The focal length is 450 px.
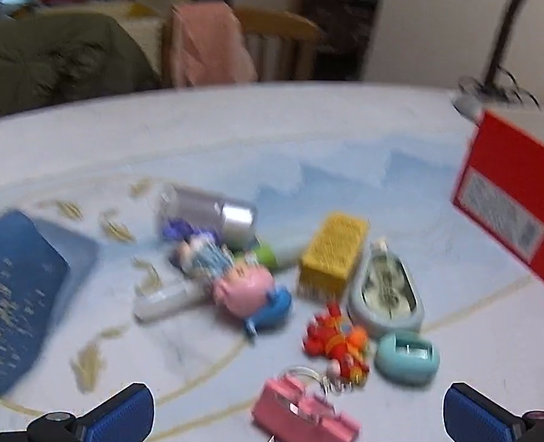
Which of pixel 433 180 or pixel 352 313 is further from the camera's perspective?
pixel 433 180

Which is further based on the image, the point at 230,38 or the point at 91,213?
the point at 230,38

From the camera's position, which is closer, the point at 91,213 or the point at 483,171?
the point at 91,213

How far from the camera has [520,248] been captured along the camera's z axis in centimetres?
37.5

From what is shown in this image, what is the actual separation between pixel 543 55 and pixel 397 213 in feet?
2.342

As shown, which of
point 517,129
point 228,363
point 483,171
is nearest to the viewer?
point 228,363

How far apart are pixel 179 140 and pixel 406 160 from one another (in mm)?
259

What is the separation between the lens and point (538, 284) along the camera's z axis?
35.2 cm

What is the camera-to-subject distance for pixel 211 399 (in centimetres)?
23.0

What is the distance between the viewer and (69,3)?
2.497 m

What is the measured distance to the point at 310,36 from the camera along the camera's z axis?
47.15 inches

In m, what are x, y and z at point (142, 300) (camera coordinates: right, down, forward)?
(-0.081, 0.048, 0.270)

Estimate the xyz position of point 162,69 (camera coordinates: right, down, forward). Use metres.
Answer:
(-0.284, -0.397, 1.108)

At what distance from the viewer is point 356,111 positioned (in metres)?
0.624

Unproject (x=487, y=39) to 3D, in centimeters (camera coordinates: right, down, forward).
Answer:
(49.9, -45.0, 93.2)

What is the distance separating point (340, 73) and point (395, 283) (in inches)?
132.57

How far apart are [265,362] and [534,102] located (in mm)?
913

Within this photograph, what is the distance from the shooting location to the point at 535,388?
0.254m

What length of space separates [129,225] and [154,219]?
0.021m

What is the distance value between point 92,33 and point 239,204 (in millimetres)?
977

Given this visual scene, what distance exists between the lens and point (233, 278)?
26.5 centimetres

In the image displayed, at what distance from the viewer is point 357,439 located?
218 millimetres

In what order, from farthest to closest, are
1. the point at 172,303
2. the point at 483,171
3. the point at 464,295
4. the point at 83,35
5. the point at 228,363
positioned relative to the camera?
1. the point at 83,35
2. the point at 483,171
3. the point at 464,295
4. the point at 172,303
5. the point at 228,363
